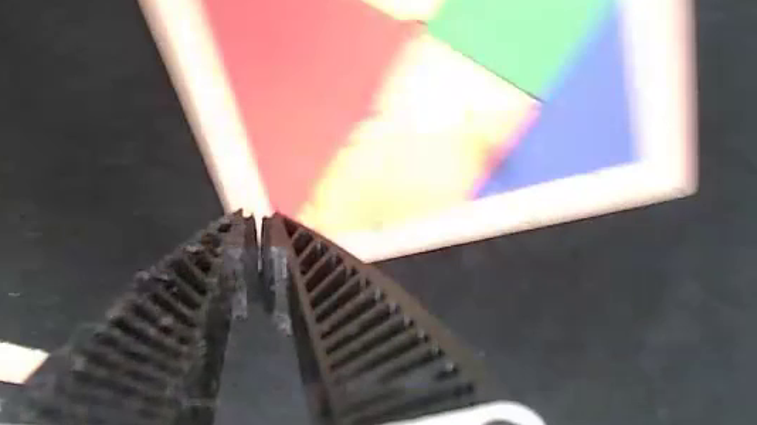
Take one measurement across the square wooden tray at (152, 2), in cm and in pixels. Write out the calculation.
True span ≈ 14.0 cm
Opposite edges: (155, 38), (692, 38)
Span in pixels = 692 − 155 = 537 px
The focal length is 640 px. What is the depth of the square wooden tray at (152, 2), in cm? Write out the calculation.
Depth = focal length × true span ÷ span in pixels = 640 × 14.0 ÷ 537 = 16.7 cm
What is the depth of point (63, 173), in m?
0.181
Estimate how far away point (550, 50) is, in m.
0.169
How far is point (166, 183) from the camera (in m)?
0.185
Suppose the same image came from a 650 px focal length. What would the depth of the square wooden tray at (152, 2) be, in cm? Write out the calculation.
Depth = focal length × true span ÷ span in pixels = 650 × 14.0 ÷ 537 = 16.9 cm
